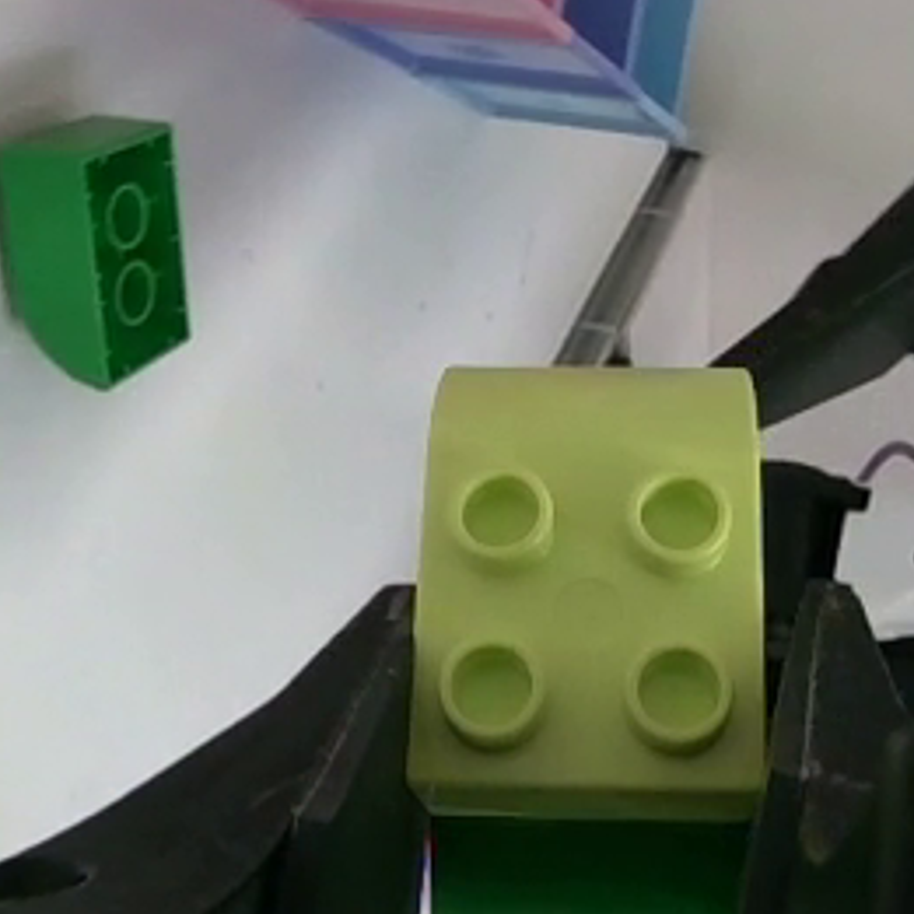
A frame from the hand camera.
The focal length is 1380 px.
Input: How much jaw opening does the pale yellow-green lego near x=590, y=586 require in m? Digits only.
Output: 0.031
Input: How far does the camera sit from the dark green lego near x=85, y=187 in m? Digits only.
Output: 0.257
